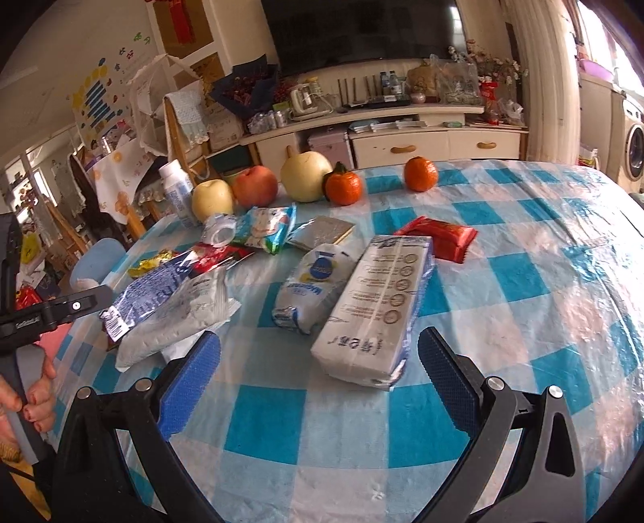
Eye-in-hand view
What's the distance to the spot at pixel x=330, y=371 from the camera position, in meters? The camera is 0.143m from the spot at pixel x=330, y=371.
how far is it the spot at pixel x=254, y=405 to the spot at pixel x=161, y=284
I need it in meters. ~0.147m
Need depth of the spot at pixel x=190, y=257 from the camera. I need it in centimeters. It's about 24.0cm away.
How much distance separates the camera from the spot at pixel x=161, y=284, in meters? Somewhere near 0.209m.
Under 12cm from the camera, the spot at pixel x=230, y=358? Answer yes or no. no
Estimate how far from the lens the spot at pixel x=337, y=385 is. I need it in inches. Estimated at 6.2in.
